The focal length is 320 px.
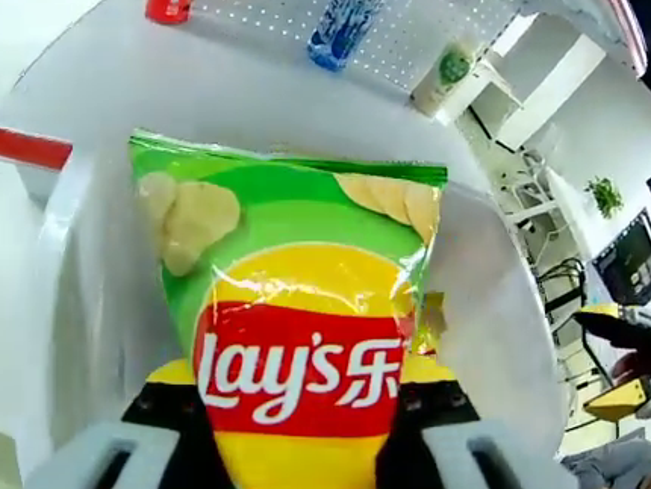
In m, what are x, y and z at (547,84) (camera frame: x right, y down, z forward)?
(2.917, -1.897, 2.970)

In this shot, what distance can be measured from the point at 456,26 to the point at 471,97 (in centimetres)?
304.8

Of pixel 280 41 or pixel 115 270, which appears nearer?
pixel 115 270

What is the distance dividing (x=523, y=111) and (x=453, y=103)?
1326 mm

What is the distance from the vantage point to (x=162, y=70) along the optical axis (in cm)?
27.3

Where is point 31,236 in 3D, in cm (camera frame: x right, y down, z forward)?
(-32.8, 0.6, 24.5)

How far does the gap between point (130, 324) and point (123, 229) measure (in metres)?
0.118

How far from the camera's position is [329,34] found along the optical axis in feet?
1.281

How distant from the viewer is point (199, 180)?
7.8cm

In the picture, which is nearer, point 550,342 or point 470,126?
point 550,342

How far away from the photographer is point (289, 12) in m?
0.418

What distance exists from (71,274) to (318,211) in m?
0.126

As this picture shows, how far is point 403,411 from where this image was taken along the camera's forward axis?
0.232 ft

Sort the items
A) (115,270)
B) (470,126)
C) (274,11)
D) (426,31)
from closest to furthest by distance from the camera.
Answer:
(115,270) < (274,11) < (426,31) < (470,126)

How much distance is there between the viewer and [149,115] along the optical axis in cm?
24.0

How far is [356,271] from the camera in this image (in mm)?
74

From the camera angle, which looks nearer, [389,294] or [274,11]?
[389,294]

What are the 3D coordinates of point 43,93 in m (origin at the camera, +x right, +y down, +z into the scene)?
(-0.263, -0.131, 0.183)

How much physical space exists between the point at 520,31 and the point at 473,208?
15.658 ft

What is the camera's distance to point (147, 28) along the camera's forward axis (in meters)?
0.294

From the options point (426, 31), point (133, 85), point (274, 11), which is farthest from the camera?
point (426, 31)

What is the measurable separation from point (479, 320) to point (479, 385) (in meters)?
0.080

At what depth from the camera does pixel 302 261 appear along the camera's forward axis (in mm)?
73
